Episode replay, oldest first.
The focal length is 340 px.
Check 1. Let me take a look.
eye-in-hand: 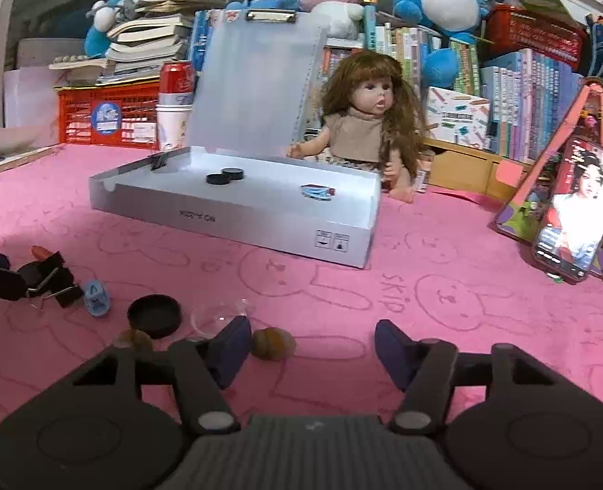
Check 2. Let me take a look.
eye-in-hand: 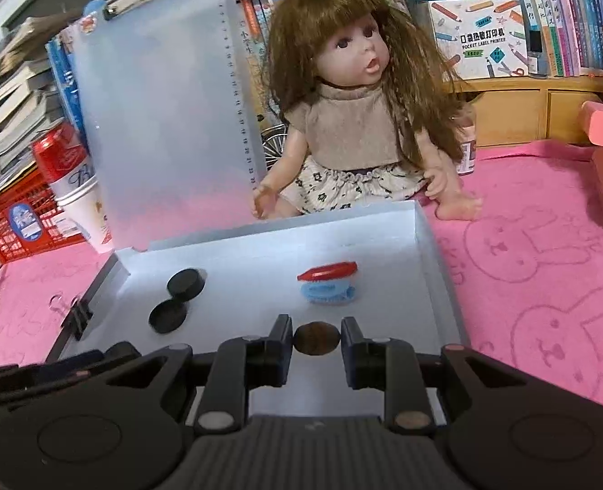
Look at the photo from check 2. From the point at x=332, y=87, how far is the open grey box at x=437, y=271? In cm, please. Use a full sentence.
A straight line from the point at x=332, y=87 to the open grey box at x=437, y=271 would be 17.7 cm long.
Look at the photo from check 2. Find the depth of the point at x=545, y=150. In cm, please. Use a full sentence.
In camera coordinates, the point at x=545, y=150 has a depth of 31.1 cm.
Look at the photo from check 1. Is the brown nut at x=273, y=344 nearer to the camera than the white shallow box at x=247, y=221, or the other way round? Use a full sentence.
From the camera's viewpoint, the closer of the white shallow box at x=247, y=221 and the brown nut at x=273, y=344 is the brown nut.
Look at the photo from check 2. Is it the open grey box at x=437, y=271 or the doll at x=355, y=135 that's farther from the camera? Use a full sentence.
When the open grey box at x=437, y=271 and the doll at x=355, y=135 are compared by camera distance, the farther is the doll.
